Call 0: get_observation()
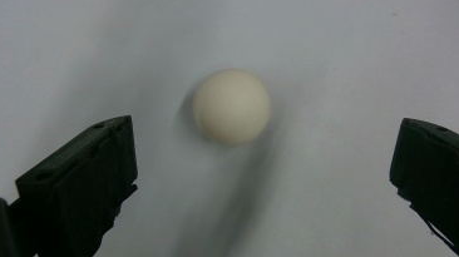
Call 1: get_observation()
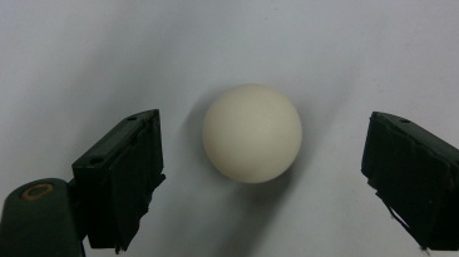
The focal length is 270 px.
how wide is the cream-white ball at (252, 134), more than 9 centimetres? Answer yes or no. No.
